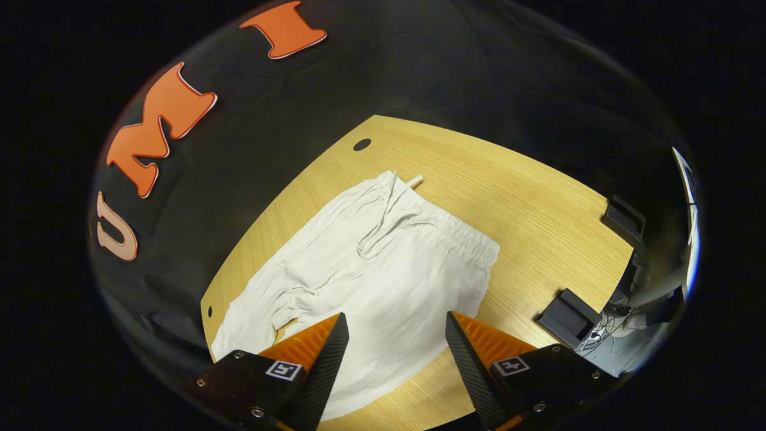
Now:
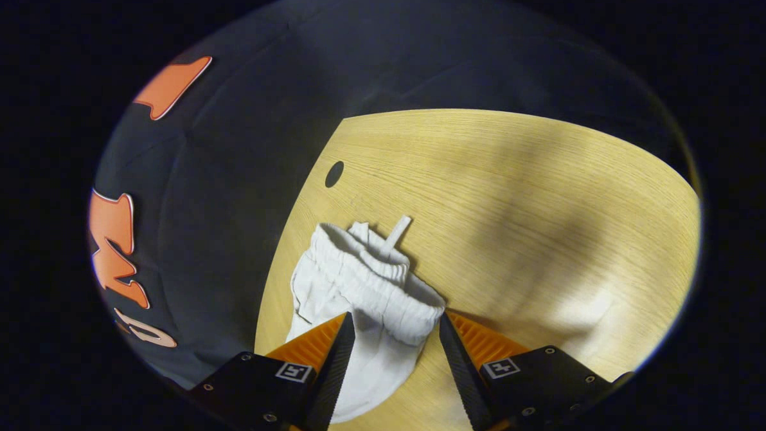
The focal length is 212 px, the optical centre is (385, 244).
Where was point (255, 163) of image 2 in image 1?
[311, 120]
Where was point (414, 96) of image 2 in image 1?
[426, 115]
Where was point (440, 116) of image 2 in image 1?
[433, 131]
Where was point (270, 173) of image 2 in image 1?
[316, 131]
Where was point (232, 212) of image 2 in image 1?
[278, 146]
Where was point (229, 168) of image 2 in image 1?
[294, 117]
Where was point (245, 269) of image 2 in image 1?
[258, 192]
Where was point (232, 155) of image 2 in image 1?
[300, 109]
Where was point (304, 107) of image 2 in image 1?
[357, 99]
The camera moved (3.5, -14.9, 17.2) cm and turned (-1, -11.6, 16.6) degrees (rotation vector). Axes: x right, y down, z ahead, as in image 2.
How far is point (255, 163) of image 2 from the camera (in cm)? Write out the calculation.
Same point in image 1: (311, 120)
Lens distortion: too large to triangulate
Depth ≈ 29.8 cm
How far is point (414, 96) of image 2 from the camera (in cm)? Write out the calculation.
Same point in image 1: (426, 115)
Lens distortion: too large to triangulate
Depth ≈ 34.3 cm
